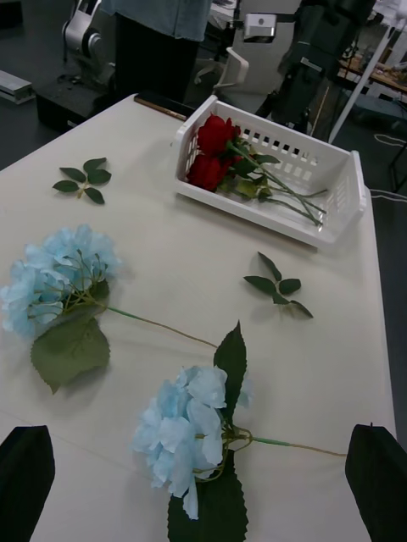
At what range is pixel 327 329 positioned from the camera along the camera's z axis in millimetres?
528

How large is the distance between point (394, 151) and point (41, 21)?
3927 millimetres

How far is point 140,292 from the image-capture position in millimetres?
486

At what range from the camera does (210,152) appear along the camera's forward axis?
64.2 cm

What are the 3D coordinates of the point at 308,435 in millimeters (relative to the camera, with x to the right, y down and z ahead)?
(130, 201, 403)

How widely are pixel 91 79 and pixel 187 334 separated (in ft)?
7.033

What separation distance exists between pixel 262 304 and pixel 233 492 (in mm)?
290

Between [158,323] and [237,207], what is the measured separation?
11.34 inches

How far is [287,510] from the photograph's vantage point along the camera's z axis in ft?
1.127

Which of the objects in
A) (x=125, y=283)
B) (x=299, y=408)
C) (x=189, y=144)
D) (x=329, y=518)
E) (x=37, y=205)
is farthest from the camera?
(x=189, y=144)

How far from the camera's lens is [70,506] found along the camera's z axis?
30.2 centimetres

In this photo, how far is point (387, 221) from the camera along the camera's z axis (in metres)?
2.391

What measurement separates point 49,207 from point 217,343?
360 mm

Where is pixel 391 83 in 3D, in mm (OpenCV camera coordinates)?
(1392, -1384, 2414)

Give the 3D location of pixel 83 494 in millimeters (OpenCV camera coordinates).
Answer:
(-111, 212, 310)

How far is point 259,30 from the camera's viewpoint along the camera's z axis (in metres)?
0.420

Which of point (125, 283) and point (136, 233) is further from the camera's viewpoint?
point (136, 233)

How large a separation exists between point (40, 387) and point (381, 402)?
1.460ft

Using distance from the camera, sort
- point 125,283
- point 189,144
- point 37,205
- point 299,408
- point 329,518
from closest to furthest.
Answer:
point 329,518
point 299,408
point 125,283
point 37,205
point 189,144

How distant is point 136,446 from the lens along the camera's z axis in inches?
12.98

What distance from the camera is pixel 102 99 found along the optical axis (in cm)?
218.1

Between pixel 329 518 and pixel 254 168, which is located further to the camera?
pixel 254 168
